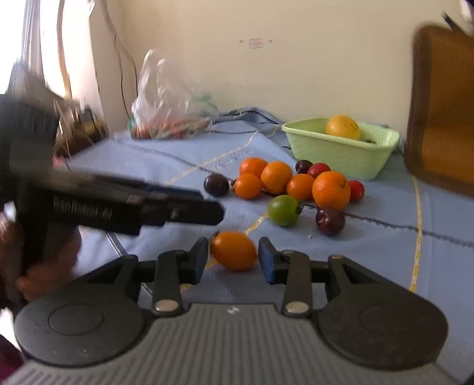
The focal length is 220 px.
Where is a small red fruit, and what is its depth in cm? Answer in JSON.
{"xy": [358, 190], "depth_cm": 21.2}
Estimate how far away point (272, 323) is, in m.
0.048
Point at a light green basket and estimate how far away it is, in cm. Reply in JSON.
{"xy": [359, 159], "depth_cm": 24.5}
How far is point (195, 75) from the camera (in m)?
0.579
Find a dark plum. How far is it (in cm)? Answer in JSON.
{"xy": [216, 183], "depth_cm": 25.8}
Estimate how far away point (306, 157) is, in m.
0.313
